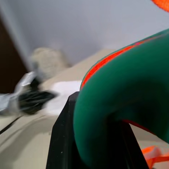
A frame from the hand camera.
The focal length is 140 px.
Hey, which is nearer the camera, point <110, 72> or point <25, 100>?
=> Point <110, 72>
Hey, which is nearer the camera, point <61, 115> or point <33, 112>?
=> Point <61, 115>
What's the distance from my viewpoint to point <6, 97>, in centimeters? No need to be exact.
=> ~35 cm
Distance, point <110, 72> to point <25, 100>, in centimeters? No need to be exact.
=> ~32 cm
